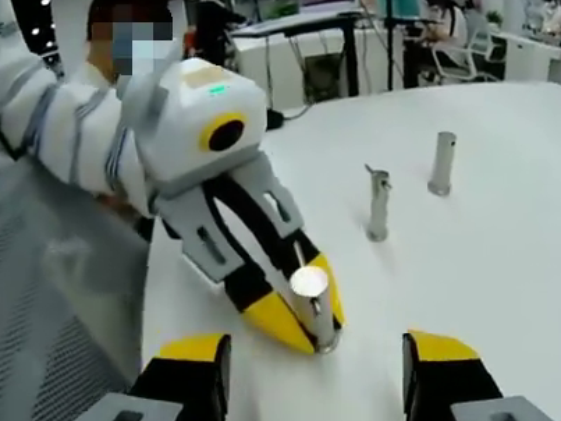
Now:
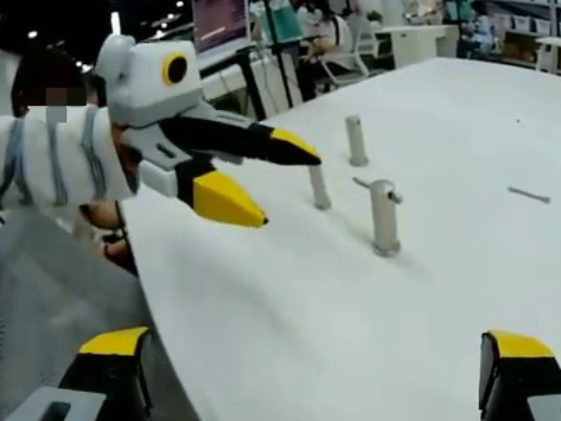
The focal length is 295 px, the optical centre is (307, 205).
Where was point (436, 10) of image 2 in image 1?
[556, 32]
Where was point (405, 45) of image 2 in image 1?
[519, 57]
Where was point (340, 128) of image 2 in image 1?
[431, 138]
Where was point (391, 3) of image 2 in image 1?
[514, 9]
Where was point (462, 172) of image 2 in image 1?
[549, 247]
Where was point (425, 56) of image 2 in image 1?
[536, 75]
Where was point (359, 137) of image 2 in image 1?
[449, 160]
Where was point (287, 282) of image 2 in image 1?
hidden
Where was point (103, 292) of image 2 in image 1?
[105, 254]
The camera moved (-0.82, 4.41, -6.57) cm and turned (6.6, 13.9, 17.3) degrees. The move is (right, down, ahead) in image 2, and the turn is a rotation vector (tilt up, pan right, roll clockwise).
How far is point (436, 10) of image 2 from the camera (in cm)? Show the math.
In image 1: (556, 32)
Lens distortion: too large to triangulate
Depth by eye ≈ 323.6 cm
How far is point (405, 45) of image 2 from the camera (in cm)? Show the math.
In image 1: (519, 57)
Lens distortion: too large to triangulate
Depth by eye ≈ 288.9 cm
